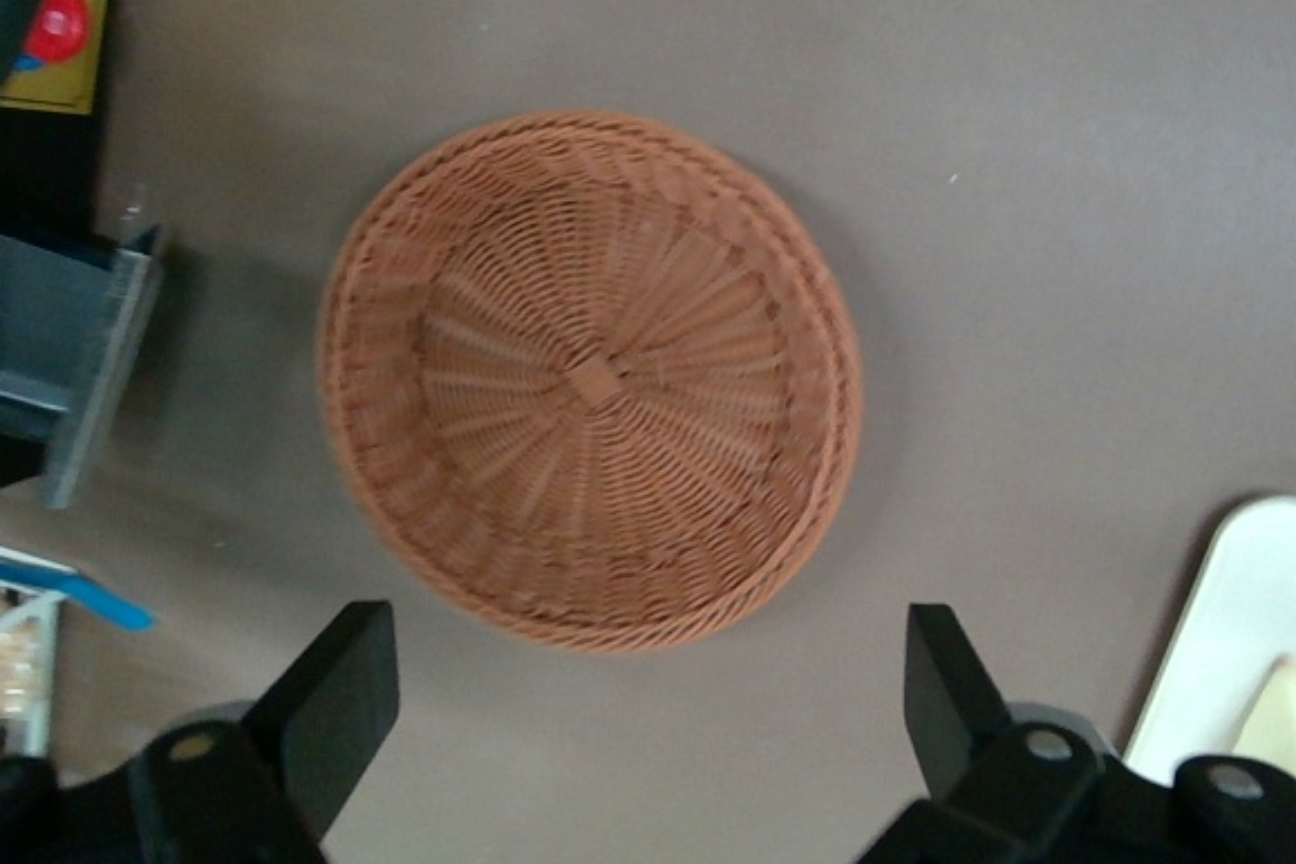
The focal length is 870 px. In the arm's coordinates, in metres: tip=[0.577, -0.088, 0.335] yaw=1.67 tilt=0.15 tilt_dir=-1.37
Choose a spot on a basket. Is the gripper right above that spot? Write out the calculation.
Basket: at (589, 381)
Spot straight below the gripper: (780, 332)
Gap right in the image ~ -0.109 m
Gap up in the image ~ -0.031 m
Image right, in the arm's axes = (cos(yaw), sin(yaw)) = (cos(1.67), sin(1.67)) = (-0.099, 0.995)
Image up, in the arm's axes = (-sin(yaw), cos(yaw)) = (-0.995, -0.099)
Move = gap right * image right + gap up * image up = -0.109 * (-0.099, 0.995) + (-0.031) * (-0.995, -0.099) = (0.042, -0.105) m
Target = tip + move = (0.577, -0.088) + (0.042, -0.105) = (0.619, -0.193) m
Distance to move = sqrt(0.042**2 + (-0.105)**2) = 0.113 m
Lined up (within 0.02 m)? 0.113 >= 0.02, so no
